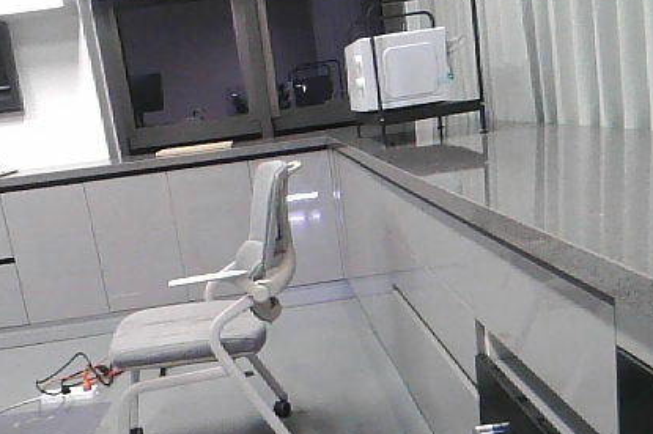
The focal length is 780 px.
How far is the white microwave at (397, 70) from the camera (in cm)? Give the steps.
Physical size ≈ 25.1 cm
Edges: (392, 33), (402, 106)
Size in the image = √((402 - 392)² + (106 - 33)²) = 74 px
Depth = focal length · physical size / size in the image = 780 · 25.1 / 74 = 264.6 cm
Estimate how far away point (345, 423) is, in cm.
233.3
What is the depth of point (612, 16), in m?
2.16
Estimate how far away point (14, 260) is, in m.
3.95
